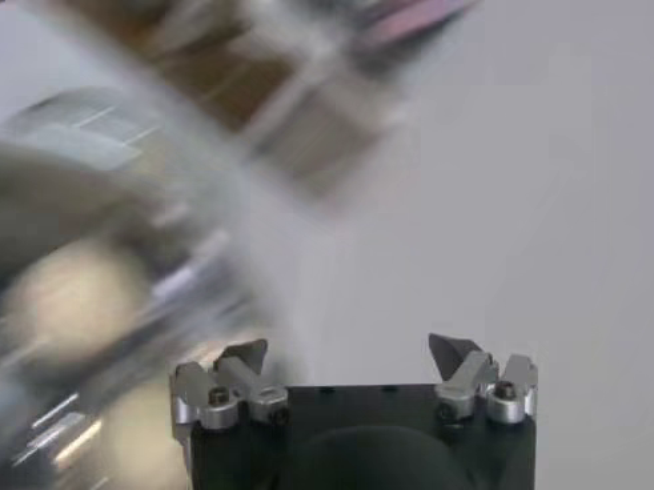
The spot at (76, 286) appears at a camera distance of 30.3cm.
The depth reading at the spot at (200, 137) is 74.6cm.
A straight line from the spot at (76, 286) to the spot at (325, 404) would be 22.2cm long.
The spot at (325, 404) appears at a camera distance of 16.5cm.
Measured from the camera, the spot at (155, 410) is 30.0cm away.
